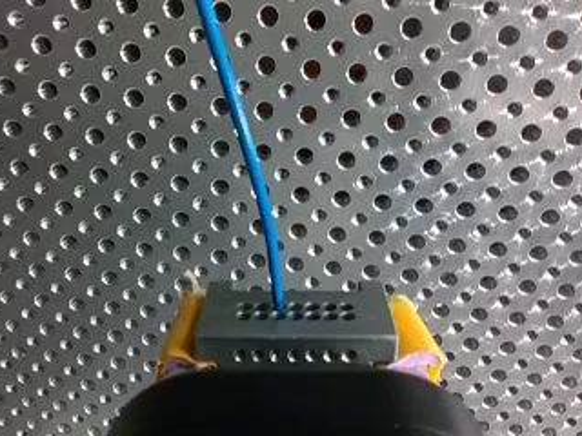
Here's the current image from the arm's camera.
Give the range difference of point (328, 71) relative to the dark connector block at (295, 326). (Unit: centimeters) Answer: Point (328, 71) sits 13.4 centimetres further back.
